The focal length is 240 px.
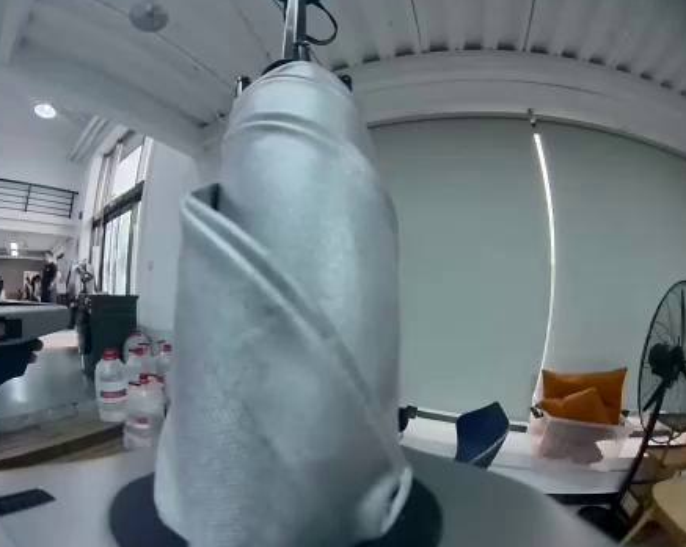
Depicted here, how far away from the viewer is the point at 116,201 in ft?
9.56

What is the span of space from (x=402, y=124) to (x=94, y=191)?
18.874ft

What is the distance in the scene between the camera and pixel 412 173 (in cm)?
171.2

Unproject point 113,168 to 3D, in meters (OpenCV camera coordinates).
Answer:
(-4.296, -2.333, 3.212)

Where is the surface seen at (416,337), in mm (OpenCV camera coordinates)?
(507, 419, 1593)

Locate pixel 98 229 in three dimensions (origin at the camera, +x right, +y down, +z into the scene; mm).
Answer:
(-4589, -1076, 3092)

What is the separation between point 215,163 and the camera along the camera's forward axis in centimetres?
197.3

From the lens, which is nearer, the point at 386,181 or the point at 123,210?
the point at 386,181

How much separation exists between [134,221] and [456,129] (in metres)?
3.94

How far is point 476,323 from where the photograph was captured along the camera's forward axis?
59.69 inches

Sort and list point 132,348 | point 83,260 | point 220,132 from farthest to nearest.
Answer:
1. point 83,260
2. point 220,132
3. point 132,348

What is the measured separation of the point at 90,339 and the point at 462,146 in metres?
3.31

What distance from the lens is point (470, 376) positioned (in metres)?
1.48

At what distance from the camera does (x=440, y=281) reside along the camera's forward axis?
1600 mm

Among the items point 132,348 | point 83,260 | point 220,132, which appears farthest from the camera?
point 83,260

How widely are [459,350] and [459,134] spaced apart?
1.50 meters

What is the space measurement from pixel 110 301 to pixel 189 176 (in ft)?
4.86

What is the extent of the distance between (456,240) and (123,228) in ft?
14.44

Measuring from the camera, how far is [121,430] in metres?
0.91

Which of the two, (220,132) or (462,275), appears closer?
(462,275)

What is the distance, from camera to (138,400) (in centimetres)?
96.8

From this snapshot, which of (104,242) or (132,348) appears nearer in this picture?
(132,348)

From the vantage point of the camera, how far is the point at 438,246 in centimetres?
162.4
